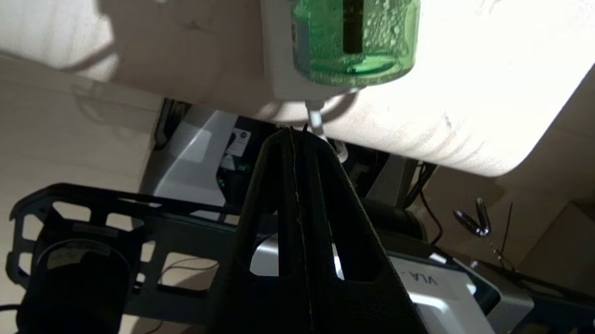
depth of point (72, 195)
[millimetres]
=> I'd say 386mm.
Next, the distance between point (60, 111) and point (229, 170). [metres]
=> Looks like 0.41m.
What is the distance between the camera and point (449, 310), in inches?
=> Depth: 19in.
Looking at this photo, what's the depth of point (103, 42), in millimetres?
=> About 245mm from the camera.
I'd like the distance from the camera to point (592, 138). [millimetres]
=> Its depth is about 1080mm.
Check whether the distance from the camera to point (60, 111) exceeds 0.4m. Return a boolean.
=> True
